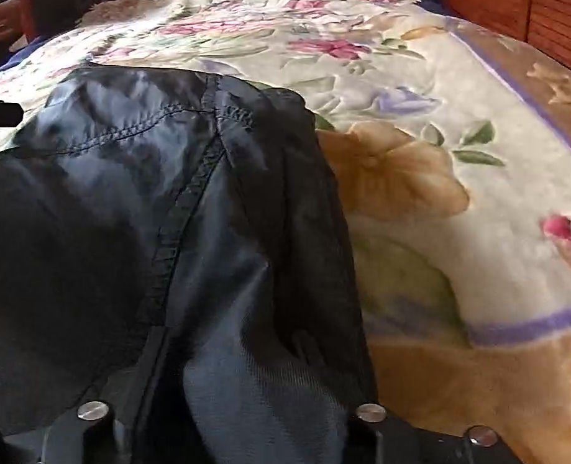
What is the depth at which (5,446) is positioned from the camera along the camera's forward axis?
0.06 metres

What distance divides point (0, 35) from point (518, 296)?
6.810ft

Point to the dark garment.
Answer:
[136,217]

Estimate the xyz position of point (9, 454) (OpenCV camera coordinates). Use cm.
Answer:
(-5.8, 4.9, 5.8)

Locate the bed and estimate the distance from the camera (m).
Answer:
[484,379], 0.162 m

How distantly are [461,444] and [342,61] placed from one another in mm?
574

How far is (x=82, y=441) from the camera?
0.202 feet

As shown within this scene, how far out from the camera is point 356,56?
0.57 metres

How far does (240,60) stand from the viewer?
566 millimetres

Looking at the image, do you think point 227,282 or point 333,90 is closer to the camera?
point 227,282

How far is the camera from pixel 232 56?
59.0 cm

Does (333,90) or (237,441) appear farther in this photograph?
(333,90)

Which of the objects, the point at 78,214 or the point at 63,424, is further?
the point at 78,214

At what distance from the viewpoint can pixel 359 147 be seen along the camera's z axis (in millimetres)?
338

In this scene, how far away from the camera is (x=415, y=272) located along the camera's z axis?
222 millimetres

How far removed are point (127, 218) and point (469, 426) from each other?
177mm

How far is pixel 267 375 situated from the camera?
0.10 m

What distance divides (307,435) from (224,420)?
0.02 metres

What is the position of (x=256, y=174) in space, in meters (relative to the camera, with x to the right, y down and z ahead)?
(-0.012, -0.025, 0.169)
